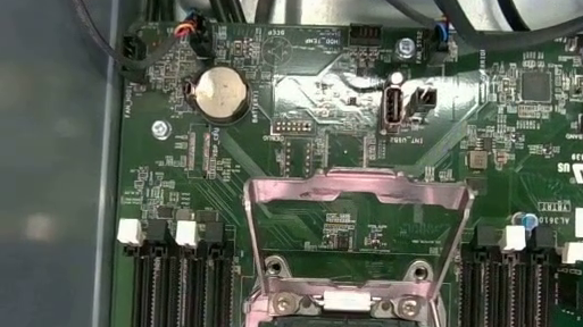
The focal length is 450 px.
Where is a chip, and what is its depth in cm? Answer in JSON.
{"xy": [535, 82], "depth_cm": 17.6}
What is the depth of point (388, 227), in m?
0.174
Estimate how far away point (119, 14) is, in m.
0.175
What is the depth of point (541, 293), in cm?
16.7
